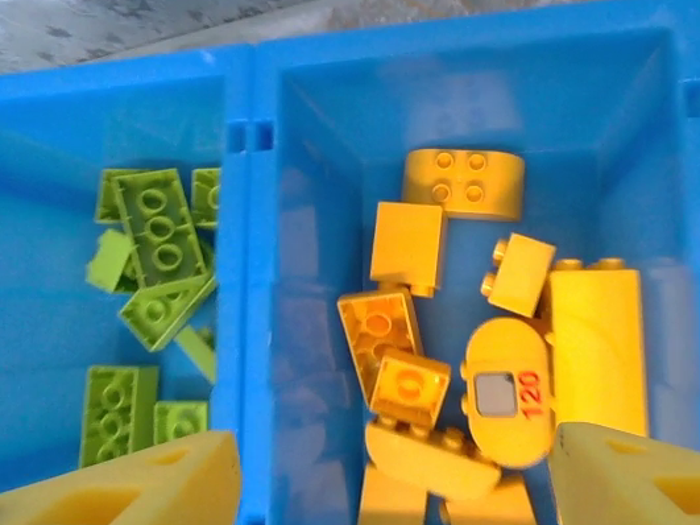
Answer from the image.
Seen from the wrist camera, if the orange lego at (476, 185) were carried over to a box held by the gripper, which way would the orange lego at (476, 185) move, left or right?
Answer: left
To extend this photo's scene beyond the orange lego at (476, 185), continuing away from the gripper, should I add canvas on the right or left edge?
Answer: right
